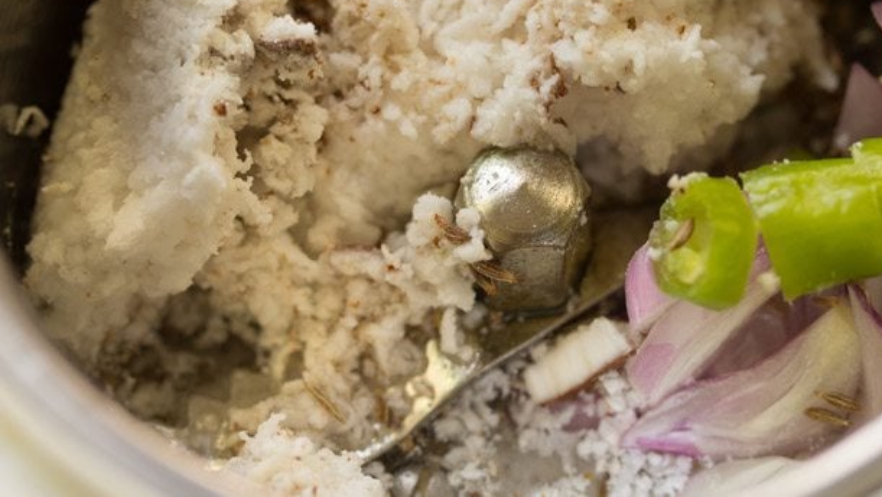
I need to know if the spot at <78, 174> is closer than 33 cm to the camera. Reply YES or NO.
YES.
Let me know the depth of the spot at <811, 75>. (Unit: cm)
16.5
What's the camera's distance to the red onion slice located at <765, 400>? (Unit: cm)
14.6
